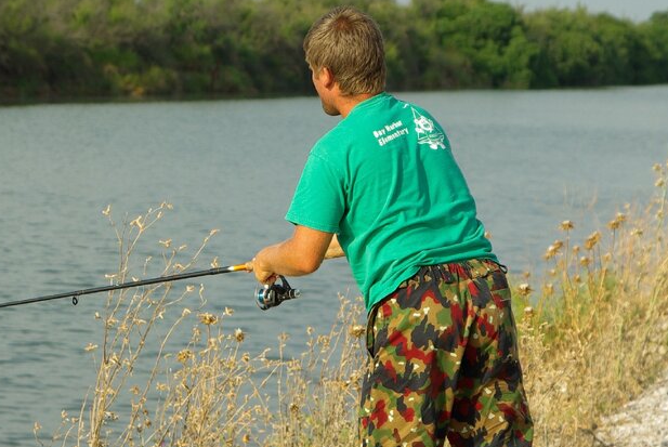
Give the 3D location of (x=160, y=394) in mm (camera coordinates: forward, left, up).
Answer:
(19211, 1232, -1217)

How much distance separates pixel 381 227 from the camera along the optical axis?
8111mm

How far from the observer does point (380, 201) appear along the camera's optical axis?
8.06 meters

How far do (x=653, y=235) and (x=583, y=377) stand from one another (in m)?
4.29

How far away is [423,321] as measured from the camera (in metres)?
8.00

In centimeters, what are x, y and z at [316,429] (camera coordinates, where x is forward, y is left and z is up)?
(1247, 8, -95)

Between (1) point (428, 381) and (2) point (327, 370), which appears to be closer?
(1) point (428, 381)

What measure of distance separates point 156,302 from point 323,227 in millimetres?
3101

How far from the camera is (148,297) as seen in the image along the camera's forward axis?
11639 mm

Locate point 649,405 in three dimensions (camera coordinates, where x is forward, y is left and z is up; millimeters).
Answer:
(16848, -1963, -1133)

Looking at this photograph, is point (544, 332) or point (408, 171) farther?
point (544, 332)

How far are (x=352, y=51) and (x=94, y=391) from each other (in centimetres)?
330

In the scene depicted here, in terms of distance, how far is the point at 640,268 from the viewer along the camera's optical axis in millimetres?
18906

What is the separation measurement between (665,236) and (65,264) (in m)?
12.1

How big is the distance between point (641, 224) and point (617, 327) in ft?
7.64

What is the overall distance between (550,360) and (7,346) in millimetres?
7944

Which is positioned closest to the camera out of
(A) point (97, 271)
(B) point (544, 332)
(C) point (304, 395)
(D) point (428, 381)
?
(D) point (428, 381)

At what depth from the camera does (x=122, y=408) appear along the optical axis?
17335 mm

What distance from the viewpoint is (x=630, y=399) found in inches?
687

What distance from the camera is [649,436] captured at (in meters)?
15.4

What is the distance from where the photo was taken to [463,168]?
58.2 m

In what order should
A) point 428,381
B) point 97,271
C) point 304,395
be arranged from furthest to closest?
point 97,271, point 304,395, point 428,381

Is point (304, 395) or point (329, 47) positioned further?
point (304, 395)
